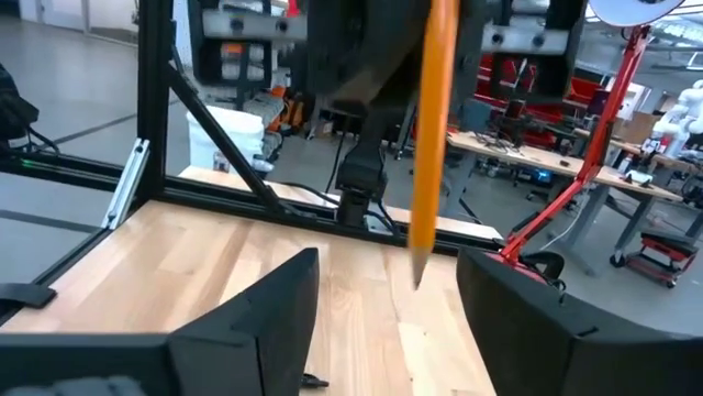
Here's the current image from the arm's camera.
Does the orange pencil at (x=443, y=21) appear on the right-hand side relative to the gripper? Yes
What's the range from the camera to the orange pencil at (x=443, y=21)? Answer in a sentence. From the lens, the orange pencil at (x=443, y=21) is about 9.0 cm away.
